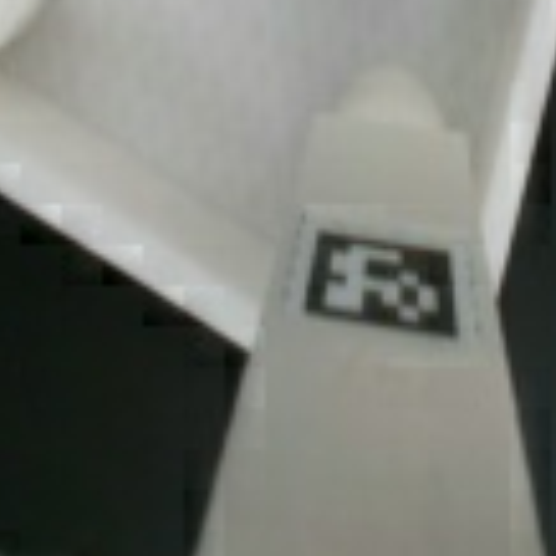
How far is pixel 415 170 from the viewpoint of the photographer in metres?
0.15

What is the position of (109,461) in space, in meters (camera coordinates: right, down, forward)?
(-0.045, 0.028, 0.226)

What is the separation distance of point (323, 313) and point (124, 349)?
0.394 ft

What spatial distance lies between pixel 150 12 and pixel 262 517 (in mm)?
133

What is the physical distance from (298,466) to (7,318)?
0.16 meters

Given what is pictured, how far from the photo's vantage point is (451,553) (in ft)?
0.25

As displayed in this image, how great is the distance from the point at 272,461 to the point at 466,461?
21mm

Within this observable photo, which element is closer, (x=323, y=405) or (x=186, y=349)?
(x=323, y=405)

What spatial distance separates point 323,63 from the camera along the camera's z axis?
19.3 centimetres

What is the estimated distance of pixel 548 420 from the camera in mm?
204

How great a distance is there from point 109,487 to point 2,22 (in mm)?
77

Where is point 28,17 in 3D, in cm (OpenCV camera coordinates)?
(-6.0, -3.5, 20.0)

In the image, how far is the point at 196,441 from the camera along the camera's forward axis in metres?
0.22

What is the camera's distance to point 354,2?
190 mm

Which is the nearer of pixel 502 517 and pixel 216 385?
pixel 502 517

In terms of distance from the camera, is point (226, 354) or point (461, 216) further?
point (226, 354)

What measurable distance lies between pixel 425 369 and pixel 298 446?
0.067 ft

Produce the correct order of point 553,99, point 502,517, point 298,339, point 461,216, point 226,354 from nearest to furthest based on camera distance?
point 502,517
point 298,339
point 461,216
point 553,99
point 226,354

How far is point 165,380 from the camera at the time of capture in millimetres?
219

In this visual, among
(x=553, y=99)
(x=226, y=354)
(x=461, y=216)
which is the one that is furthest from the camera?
(x=226, y=354)

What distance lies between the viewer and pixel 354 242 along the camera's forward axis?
0.412 ft

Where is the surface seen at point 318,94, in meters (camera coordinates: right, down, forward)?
(0.010, -0.025, 0.195)

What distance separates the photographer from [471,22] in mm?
185
